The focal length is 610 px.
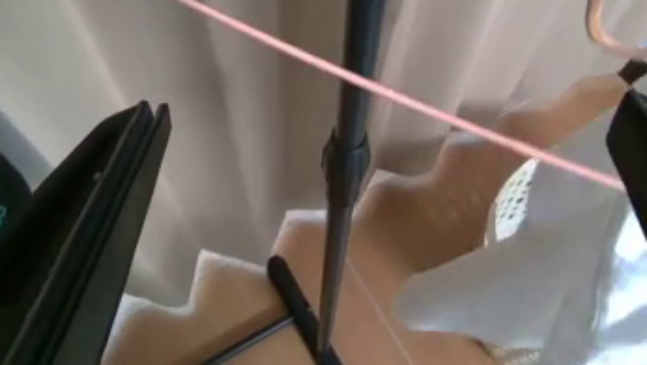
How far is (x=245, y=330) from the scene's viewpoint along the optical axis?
1200mm

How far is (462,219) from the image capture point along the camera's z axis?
131.8 cm

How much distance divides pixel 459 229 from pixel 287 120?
60.7 cm

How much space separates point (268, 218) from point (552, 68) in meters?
0.678

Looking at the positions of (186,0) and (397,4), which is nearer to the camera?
(186,0)

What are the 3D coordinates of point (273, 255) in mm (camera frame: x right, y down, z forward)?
(-101, 146, 1255)

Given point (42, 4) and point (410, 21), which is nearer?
point (42, 4)

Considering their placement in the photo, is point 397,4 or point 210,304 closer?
point 397,4

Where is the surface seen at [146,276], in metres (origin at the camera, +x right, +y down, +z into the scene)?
(-0.285, 0.149, 1.002)

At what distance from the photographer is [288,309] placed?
47.63 inches

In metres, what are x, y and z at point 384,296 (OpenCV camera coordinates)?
(0.122, 0.227, 1.240)

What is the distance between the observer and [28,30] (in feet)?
1.564

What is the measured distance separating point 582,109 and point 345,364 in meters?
0.851

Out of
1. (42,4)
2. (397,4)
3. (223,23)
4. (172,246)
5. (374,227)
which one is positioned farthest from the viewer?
(374,227)

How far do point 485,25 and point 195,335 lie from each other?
778mm

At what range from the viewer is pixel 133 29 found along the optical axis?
0.554 m

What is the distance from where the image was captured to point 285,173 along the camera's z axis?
1035mm

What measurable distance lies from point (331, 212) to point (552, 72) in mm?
949

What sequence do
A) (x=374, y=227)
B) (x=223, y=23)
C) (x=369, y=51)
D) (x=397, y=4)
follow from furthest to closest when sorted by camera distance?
1. (x=374, y=227)
2. (x=397, y=4)
3. (x=223, y=23)
4. (x=369, y=51)

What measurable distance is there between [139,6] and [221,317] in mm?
796

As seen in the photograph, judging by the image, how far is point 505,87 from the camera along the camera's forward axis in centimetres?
122.2

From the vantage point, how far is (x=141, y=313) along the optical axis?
1.210m

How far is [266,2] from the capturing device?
609mm
